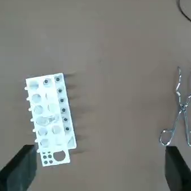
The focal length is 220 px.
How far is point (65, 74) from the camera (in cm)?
62.0
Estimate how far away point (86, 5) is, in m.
0.607
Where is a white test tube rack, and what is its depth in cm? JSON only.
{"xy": [49, 112], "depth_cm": 53.8}
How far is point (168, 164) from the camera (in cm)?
12.9
